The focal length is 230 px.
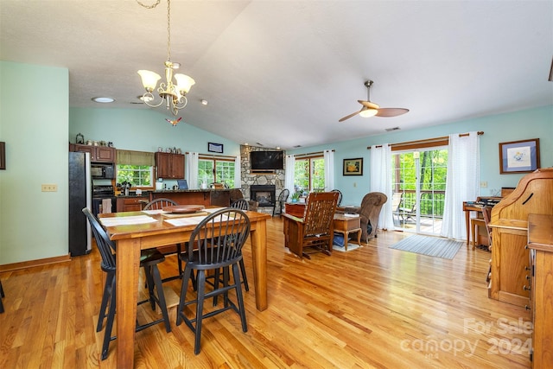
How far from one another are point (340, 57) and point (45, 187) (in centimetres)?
436

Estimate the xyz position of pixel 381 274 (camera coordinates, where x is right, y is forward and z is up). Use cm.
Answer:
(131, 288, -112)

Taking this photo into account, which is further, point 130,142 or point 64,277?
point 130,142

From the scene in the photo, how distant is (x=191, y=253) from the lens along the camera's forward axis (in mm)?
1653

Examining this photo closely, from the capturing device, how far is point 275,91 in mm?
4152

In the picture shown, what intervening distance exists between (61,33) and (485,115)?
6299mm

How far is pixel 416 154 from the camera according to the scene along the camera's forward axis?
5164 millimetres

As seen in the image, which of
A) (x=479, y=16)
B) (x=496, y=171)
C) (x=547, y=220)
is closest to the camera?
(x=547, y=220)

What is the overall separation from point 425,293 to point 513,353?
0.84m

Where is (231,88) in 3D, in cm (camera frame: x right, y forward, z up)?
(-84, 429, 178)

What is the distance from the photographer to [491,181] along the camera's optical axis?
4.17 metres

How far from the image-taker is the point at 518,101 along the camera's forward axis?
3.58 m

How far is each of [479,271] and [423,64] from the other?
272 centimetres

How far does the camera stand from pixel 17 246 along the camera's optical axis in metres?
3.06

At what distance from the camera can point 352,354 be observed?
5.02 feet

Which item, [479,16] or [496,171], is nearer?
[479,16]

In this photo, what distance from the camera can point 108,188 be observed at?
522cm

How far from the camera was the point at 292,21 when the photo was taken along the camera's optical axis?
8.29 feet

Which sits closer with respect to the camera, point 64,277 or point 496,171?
point 64,277

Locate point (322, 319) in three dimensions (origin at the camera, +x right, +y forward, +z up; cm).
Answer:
(38, 193, -112)

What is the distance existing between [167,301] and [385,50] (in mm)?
3580

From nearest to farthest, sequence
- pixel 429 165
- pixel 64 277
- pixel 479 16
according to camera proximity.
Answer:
pixel 479 16
pixel 64 277
pixel 429 165

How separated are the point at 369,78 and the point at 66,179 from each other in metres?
4.60
